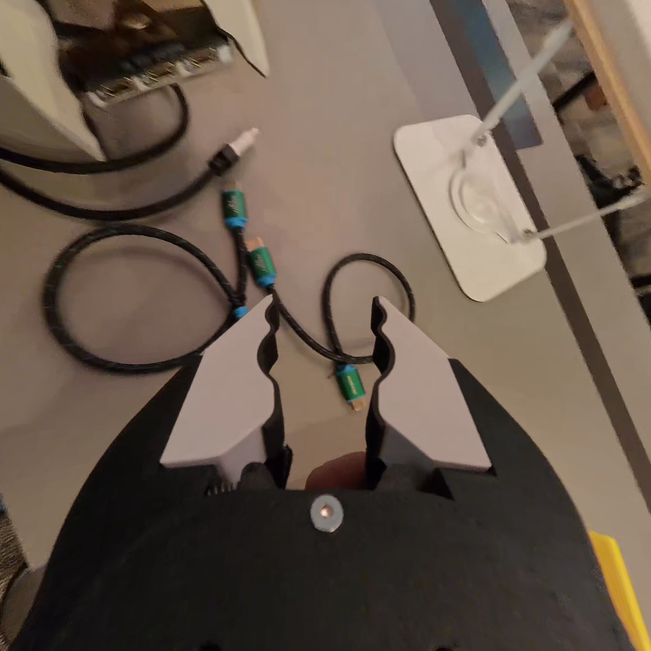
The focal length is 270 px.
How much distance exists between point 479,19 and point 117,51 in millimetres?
536

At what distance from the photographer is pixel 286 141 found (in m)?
0.271

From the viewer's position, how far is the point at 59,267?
0.182 meters

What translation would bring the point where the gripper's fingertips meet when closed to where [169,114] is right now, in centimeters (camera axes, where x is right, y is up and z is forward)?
(-13.5, 16.7, 8.3)

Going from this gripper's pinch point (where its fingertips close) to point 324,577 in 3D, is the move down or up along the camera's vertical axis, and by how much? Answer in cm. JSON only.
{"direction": "down", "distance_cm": 5.4}

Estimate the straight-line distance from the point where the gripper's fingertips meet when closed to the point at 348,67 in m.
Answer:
0.323

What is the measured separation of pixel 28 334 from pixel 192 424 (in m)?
0.200

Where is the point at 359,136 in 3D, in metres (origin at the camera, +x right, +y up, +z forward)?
(0.038, 0.210, 0.303)

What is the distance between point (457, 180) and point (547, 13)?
2853 mm

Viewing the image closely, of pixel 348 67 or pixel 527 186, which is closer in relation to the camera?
pixel 348 67

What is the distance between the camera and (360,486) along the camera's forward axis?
0.218m

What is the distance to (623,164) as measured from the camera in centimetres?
192.6

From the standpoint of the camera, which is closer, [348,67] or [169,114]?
[169,114]

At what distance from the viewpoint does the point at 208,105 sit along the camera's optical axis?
0.249m

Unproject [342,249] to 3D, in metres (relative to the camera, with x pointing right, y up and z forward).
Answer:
(0.017, 0.076, 0.274)

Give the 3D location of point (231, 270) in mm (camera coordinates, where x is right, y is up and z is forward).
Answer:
(-80, 48, 234)

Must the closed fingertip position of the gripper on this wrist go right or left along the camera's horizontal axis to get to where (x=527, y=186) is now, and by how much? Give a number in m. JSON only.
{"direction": "right", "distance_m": 0.289}

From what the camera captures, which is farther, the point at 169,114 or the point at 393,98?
the point at 393,98

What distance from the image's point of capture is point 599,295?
0.409m

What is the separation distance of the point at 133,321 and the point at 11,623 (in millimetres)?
963

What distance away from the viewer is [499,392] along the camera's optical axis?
31.4cm

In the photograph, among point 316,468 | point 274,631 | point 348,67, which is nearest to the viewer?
point 274,631

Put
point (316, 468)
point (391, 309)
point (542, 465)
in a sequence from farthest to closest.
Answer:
point (316, 468) → point (391, 309) → point (542, 465)

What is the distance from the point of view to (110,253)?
206mm

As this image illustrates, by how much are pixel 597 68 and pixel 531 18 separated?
2.698 meters

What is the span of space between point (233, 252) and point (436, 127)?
0.305 metres

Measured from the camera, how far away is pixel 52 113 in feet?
0.505
